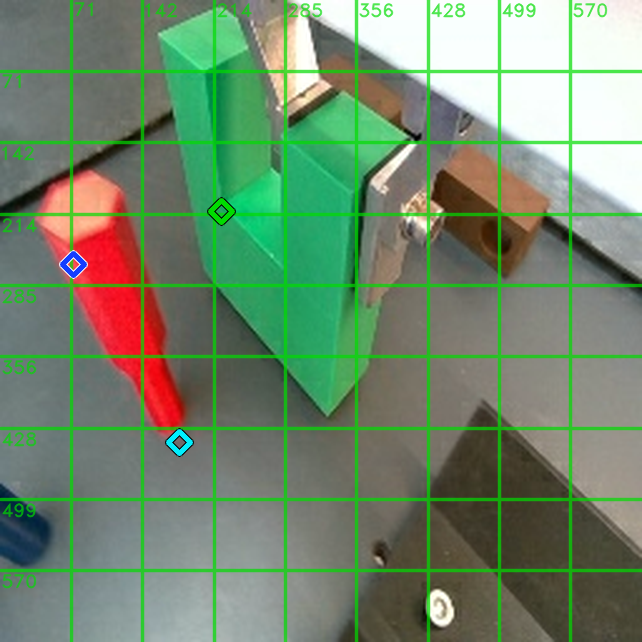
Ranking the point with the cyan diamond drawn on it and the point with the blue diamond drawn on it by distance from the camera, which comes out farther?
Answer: point with the cyan diamond drawn on it
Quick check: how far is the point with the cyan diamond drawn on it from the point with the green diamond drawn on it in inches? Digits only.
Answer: 3.4
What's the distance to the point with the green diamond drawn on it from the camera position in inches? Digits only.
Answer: 7.5
